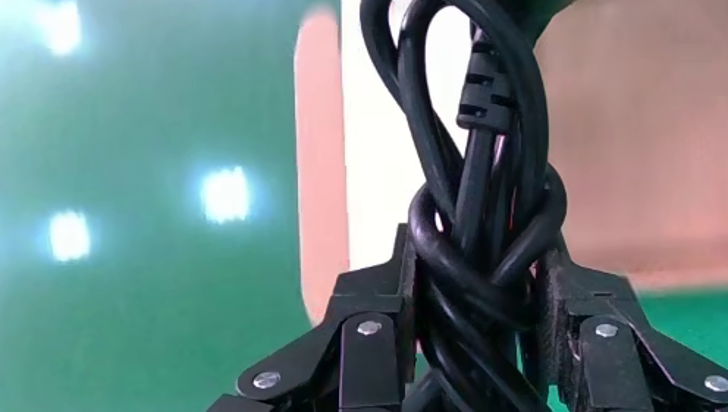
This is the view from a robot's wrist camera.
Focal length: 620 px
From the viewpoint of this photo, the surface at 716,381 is 99 millimeters away.
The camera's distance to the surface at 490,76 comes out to 138 millimeters.
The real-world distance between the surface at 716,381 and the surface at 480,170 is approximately 65 millimeters.
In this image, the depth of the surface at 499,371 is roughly 135 millimeters.
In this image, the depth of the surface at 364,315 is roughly 120 millimeters.
